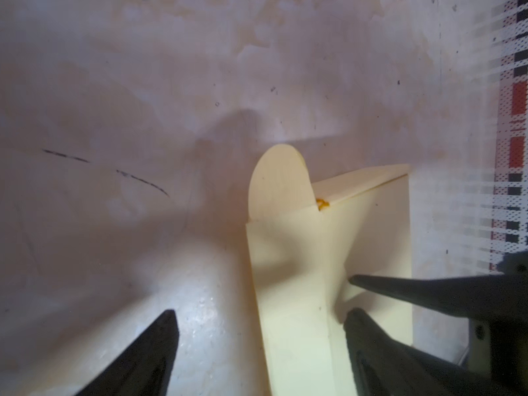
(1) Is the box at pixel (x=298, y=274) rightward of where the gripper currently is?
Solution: yes
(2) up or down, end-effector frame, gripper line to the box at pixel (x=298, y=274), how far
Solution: It's 0.4 centimetres up.
